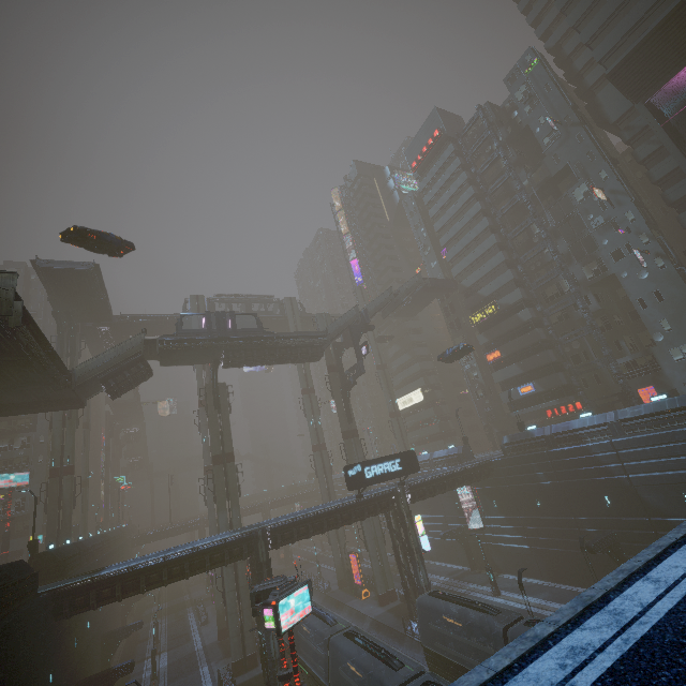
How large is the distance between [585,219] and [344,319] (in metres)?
31.3

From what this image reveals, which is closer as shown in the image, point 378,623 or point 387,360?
point 378,623

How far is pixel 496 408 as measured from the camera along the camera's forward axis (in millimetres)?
51844

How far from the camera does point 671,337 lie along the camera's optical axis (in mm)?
34594

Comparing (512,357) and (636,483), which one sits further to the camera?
(512,357)

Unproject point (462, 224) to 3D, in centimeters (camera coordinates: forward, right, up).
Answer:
(5359, 1867, 1851)

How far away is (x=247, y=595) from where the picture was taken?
32906mm

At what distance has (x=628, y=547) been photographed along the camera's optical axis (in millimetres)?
27844

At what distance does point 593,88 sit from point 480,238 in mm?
20482

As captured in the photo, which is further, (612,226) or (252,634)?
(612,226)

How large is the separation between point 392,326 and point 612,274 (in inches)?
1642

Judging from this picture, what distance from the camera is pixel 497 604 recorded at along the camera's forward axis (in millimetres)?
32062

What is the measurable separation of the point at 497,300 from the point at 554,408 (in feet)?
53.3

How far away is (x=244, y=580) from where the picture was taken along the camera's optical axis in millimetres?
33312

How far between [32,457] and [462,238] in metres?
74.8

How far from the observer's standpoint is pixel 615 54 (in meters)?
34.2

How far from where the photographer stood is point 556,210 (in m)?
44.0

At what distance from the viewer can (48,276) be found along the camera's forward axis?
37281 millimetres

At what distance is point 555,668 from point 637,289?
148 ft

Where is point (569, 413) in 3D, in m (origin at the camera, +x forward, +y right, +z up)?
(43.00, 28.42, -8.80)

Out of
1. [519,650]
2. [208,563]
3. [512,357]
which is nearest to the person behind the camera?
[519,650]

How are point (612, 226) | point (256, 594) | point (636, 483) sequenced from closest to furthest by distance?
point (256, 594), point (636, 483), point (612, 226)

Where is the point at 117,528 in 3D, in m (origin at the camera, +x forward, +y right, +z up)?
(59.22, -38.95, -32.11)
